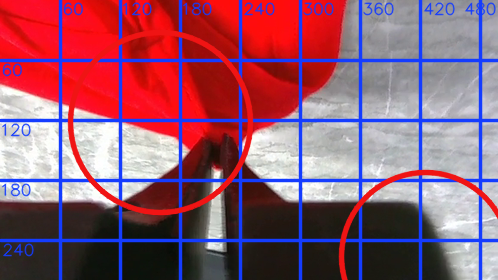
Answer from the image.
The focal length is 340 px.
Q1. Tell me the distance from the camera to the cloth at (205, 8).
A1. 14 cm

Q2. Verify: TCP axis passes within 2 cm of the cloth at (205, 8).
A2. No

